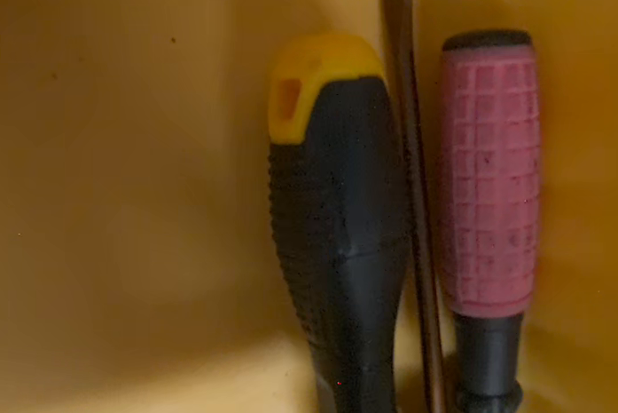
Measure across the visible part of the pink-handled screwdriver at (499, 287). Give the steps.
Physical size ~ 1.8 cm
Opposite edges: (443, 287), (532, 288)
Size in the image = sqrt((532 - 443)**2 + (288 - 287)**2) = 89 px
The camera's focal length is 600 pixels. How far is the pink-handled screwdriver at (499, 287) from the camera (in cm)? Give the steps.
Depth = focal length * physical size / size in the image = 600 * 1.8 / 89 = 12.1 cm
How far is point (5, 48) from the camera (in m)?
0.110
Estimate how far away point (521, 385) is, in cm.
13.8
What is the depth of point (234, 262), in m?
0.128
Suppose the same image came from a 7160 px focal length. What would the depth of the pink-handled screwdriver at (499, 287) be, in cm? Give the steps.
Depth = focal length * physical size / size in the image = 7160 * 1.8 / 89 = 144.8 cm
